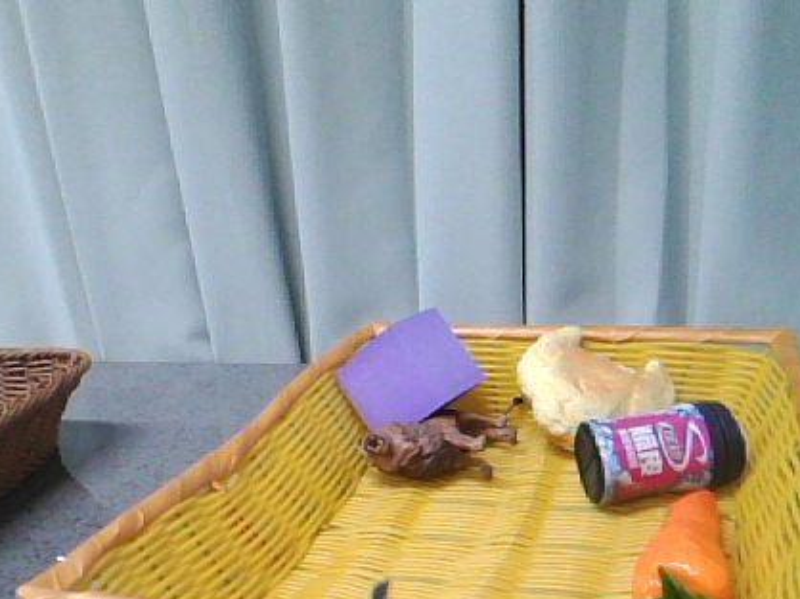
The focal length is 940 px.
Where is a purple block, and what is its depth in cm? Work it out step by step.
Location: (418, 364)
Edge pixels: (356, 406), (458, 338)
Apparent span = √((458 - 356)² + (406 - 338)²) = 123 px
True span ≈ 7.9 cm
Depth = focal length × true span / apparent span = 940 × 7.9 / 123 = 60.4 cm
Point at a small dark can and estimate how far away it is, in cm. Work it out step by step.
Location: (689, 444)
Edge pixels: (578, 464), (744, 438)
Apparent span = √((744 - 578)² + (464 - 438)²) = 168 px
True span ≈ 8.8 cm
Depth = focal length × true span / apparent span = 940 × 8.8 / 168 = 49.2 cm
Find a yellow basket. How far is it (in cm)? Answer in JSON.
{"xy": [268, 544], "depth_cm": 48.8}
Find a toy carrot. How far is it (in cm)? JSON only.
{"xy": [686, 546], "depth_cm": 40.1}
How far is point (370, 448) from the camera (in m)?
0.562
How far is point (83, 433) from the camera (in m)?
0.726
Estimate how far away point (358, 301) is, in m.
0.801
